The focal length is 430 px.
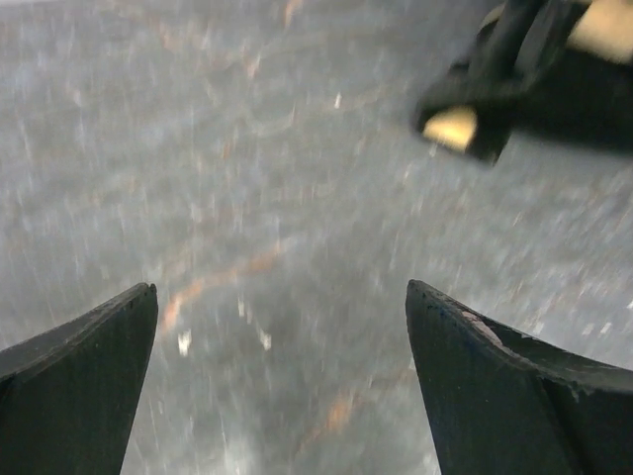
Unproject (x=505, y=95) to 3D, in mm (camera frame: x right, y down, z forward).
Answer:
(112, -85, 263)

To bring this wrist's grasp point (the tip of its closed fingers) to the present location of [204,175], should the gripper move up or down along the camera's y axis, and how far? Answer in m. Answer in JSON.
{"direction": "up", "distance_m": 0.062}

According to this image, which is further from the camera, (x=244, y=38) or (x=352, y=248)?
(x=244, y=38)

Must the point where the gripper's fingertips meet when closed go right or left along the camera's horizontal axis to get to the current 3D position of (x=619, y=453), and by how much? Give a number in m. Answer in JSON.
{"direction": "right", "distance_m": 0.053}

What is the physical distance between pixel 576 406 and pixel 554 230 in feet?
0.84

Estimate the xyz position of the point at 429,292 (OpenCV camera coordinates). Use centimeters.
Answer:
(3.4, 1.7, 13.2)

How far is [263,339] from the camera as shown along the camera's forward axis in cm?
24.9

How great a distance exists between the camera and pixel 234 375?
0.24 meters

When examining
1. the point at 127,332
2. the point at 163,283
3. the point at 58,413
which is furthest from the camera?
the point at 163,283

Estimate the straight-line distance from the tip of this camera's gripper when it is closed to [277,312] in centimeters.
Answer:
11.1

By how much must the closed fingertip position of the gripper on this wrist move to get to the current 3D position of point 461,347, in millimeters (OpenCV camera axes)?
(47, 7, -45)

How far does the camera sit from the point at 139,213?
10.88 inches

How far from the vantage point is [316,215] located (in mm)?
284

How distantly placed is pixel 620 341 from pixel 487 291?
0.261 ft

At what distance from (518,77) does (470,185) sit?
7.3 centimetres

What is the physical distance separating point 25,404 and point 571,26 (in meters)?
0.29

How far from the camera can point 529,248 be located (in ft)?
0.93

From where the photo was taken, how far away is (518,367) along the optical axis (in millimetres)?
81

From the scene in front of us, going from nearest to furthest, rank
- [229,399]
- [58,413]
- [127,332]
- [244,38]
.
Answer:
[58,413]
[127,332]
[229,399]
[244,38]

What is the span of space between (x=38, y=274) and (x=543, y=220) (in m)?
0.33

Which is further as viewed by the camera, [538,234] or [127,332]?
[538,234]

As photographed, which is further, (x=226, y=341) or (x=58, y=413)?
(x=226, y=341)

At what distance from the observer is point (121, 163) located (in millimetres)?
291

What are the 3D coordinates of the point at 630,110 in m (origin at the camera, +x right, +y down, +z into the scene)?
(0.187, -0.076, 0.267)

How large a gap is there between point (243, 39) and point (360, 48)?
95 millimetres

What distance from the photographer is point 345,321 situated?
256mm

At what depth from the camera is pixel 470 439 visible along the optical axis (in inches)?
3.94
